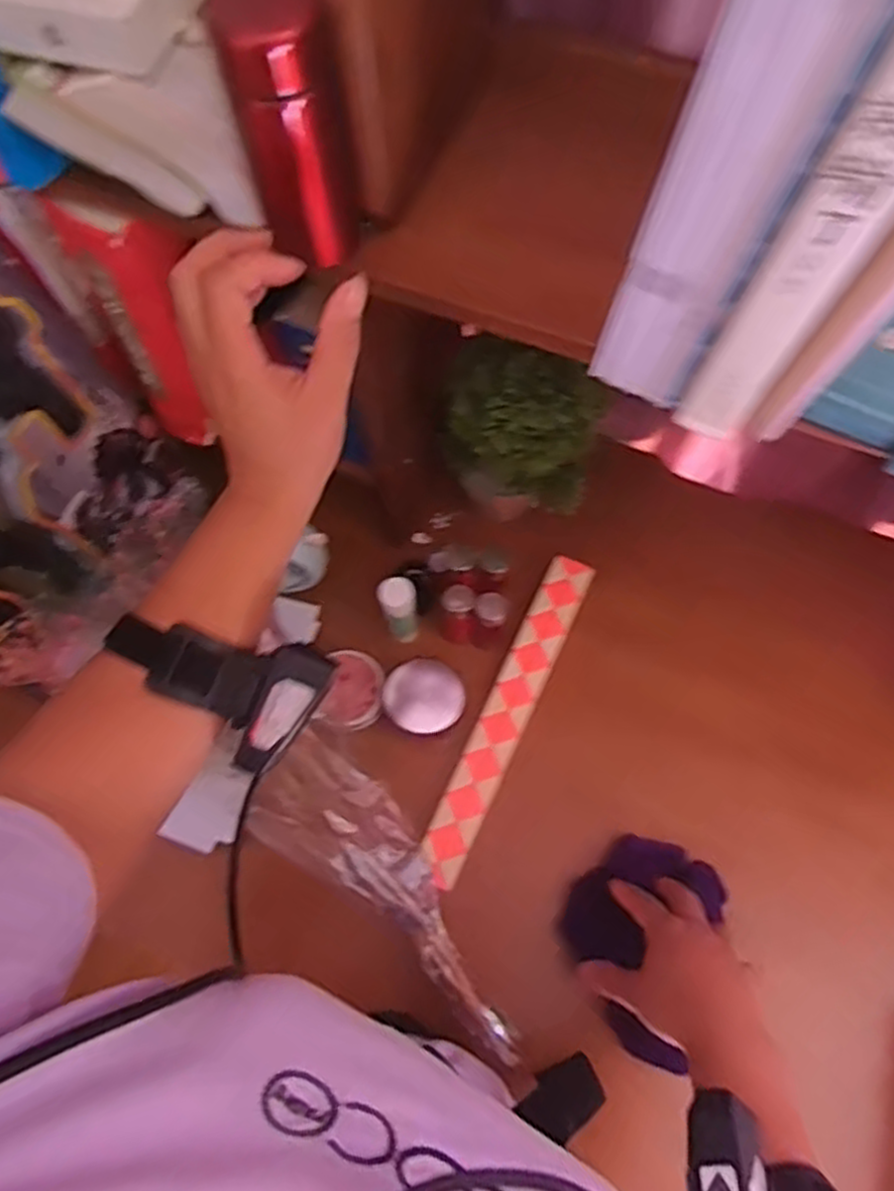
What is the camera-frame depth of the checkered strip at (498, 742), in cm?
65.6
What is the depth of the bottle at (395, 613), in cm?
66.3
